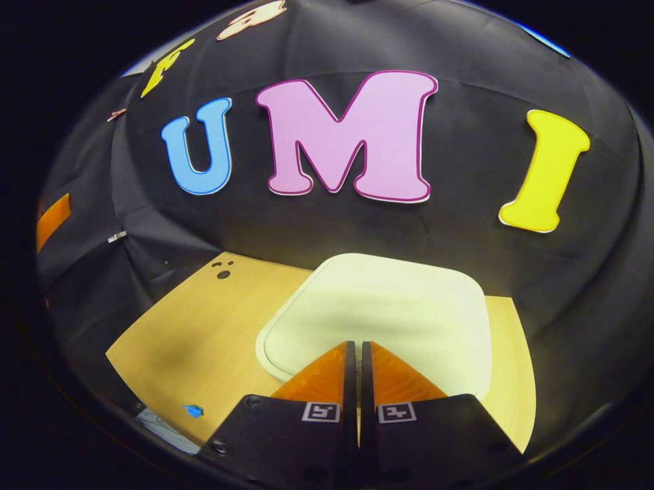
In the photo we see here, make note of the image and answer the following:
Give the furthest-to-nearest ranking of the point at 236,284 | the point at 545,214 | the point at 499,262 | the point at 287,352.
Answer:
the point at 236,284 > the point at 499,262 > the point at 545,214 > the point at 287,352

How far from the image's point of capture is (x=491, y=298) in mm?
482

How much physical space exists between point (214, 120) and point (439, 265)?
0.704 m

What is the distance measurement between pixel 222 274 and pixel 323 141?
0.613 metres

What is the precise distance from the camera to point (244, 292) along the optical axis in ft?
2.076

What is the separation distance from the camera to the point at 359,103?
305 mm

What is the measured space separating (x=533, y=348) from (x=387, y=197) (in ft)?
2.373

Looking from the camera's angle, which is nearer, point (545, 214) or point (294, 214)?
point (545, 214)

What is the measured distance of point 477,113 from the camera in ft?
0.761

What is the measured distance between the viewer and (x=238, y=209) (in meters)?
0.601

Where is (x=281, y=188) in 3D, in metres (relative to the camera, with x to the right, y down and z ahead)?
(-0.111, -0.148, 0.492)

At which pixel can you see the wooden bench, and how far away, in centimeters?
[208, 327], 50.1 centimeters

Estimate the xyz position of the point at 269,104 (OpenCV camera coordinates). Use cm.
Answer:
(-13.5, -33.2, 35.9)

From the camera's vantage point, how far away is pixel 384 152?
348 millimetres

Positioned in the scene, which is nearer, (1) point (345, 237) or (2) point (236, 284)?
(1) point (345, 237)

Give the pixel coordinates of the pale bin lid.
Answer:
(392, 313)

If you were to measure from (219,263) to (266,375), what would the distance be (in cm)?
56.1

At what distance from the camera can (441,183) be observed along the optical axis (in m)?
0.343

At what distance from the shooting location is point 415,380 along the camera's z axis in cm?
8.1
